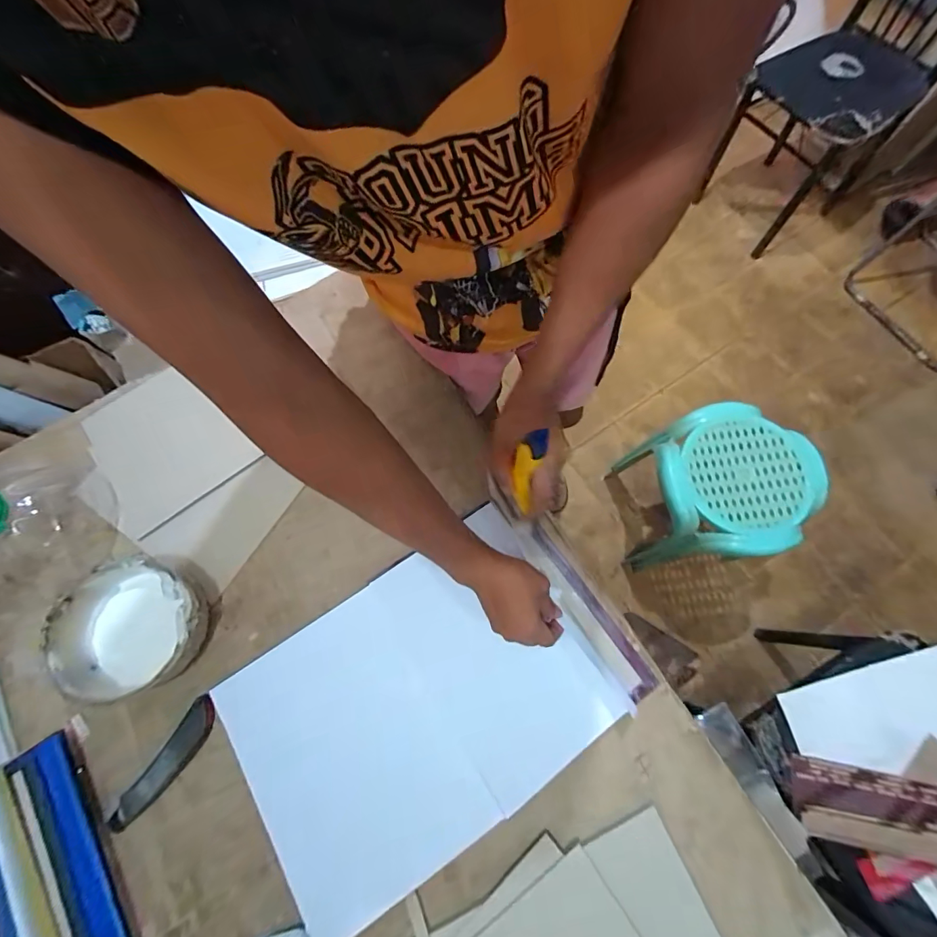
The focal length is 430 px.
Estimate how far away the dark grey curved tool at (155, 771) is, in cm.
46.7
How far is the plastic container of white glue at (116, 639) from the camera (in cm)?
48.4
